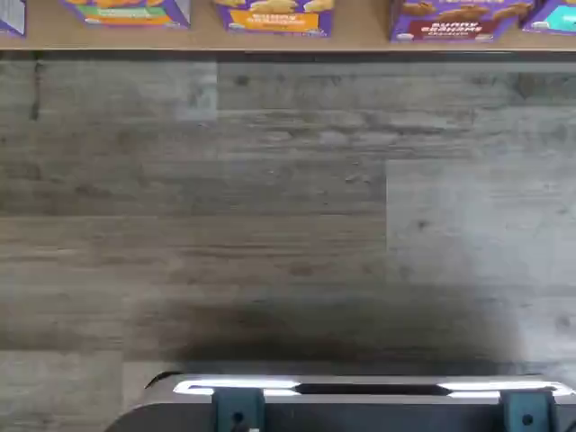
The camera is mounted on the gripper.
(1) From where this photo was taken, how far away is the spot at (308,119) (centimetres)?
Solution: 78.9
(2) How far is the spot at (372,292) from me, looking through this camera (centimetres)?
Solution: 78.9
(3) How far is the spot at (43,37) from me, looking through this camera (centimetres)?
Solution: 72.0
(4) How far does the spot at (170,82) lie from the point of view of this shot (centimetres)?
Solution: 79.2
